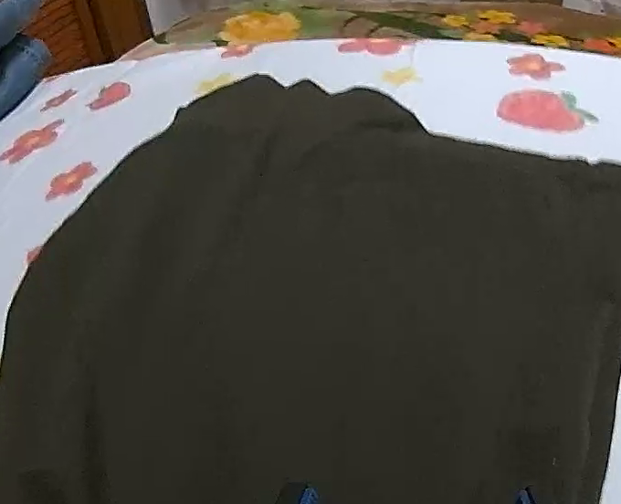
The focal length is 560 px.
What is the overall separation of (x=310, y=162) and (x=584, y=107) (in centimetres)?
15.4

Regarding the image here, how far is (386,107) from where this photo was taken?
27.5cm

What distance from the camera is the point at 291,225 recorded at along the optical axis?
0.214 meters

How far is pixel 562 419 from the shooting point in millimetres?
141

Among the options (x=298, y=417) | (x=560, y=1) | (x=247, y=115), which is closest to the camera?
(x=298, y=417)

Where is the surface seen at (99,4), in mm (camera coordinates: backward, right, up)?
(-1234, -519, 604)

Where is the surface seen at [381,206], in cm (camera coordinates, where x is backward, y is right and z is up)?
(-21.8, 2.6, 1.7)

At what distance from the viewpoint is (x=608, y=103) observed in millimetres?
282

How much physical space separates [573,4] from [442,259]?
185.2 cm

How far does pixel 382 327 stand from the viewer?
0.173 meters

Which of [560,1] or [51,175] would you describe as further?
[560,1]

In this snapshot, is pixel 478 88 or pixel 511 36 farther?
pixel 511 36

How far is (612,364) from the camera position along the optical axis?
0.155 m

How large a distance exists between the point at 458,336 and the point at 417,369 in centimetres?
1.8

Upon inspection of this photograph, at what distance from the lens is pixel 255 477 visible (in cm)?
14.3

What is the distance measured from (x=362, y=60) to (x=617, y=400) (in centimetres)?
26.6

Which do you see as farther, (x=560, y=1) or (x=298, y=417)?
(x=560, y=1)

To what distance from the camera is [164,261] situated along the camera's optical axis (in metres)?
0.205

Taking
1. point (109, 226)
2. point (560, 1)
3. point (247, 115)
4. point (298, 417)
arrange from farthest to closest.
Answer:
point (560, 1)
point (247, 115)
point (109, 226)
point (298, 417)

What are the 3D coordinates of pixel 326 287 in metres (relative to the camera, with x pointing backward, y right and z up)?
(-0.189, 0.005, -0.011)

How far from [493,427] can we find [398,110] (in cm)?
17.5

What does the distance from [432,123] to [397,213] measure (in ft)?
0.284

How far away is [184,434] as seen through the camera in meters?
0.155
